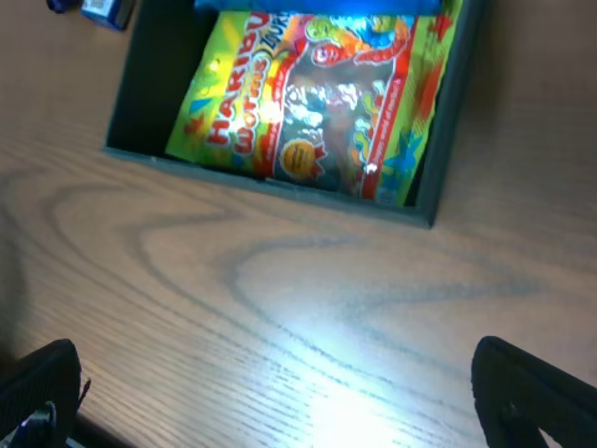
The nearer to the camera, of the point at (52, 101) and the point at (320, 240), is the point at (320, 240).
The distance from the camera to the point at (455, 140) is 253 millimetres.
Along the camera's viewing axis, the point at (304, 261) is 280 millimetres out.
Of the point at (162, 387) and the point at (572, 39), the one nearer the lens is the point at (572, 39).
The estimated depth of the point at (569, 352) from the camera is 225 millimetres.
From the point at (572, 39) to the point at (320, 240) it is 186 millimetres.
